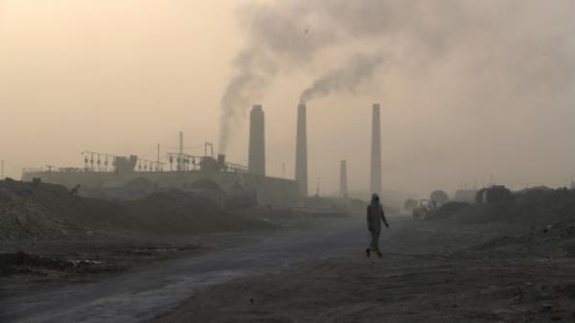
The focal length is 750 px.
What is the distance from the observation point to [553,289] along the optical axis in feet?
37.5

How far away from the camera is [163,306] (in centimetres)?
1317

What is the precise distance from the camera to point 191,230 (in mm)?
50062

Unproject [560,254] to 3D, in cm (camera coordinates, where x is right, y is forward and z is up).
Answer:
(758, 2094, -258)

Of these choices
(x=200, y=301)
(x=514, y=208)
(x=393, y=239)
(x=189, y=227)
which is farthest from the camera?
(x=514, y=208)

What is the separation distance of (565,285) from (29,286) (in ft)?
37.6

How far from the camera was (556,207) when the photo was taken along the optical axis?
56.1 metres

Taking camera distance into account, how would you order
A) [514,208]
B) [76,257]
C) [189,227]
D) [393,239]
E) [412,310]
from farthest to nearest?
[514,208] → [189,227] → [393,239] → [76,257] → [412,310]

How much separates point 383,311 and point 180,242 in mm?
26423

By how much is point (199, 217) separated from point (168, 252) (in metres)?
28.6

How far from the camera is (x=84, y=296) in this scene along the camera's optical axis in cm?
1499

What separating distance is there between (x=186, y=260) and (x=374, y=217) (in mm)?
6710

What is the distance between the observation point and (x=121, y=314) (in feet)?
40.2

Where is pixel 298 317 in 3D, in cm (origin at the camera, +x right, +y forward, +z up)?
(16, 1117, -232)

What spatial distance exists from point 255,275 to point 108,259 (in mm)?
8457

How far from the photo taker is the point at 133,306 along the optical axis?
43.5 ft

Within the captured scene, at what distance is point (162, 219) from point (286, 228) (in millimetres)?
11902

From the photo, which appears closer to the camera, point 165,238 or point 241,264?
point 241,264

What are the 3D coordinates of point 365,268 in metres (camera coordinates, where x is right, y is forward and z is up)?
(1.84, 17.73, -2.53)

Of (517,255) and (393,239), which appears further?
(393,239)

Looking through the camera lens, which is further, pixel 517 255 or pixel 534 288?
pixel 517 255

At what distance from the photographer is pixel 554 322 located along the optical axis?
29.6 feet

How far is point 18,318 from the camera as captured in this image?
12.1m
